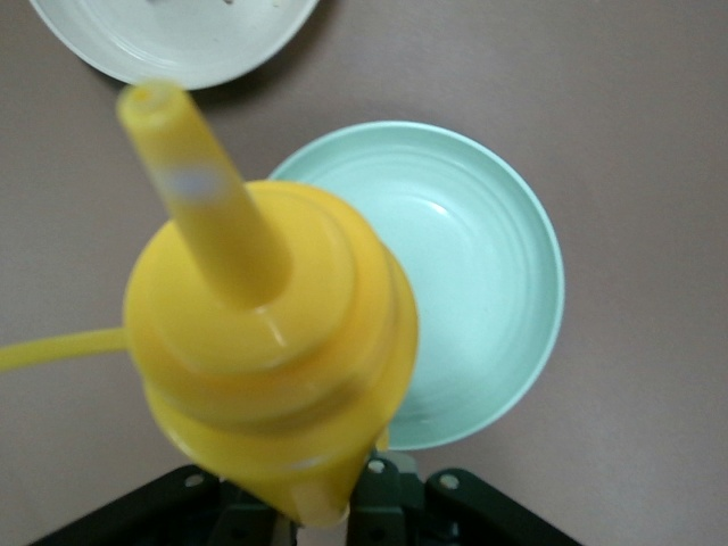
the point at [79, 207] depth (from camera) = 0.301 m
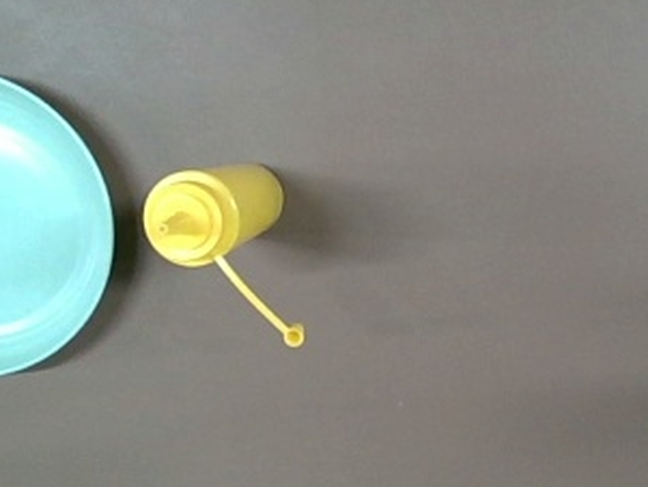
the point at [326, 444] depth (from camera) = 0.578 m
